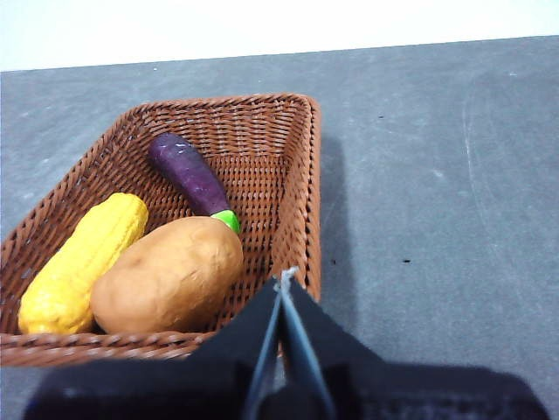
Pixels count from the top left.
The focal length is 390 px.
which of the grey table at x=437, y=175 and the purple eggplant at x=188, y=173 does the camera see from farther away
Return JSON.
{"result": "grey table"}
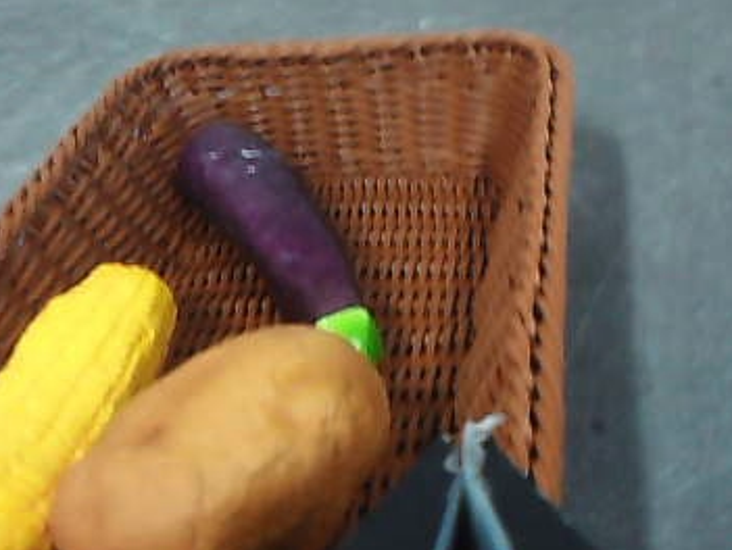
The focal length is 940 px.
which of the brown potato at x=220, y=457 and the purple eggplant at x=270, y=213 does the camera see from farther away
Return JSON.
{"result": "purple eggplant"}
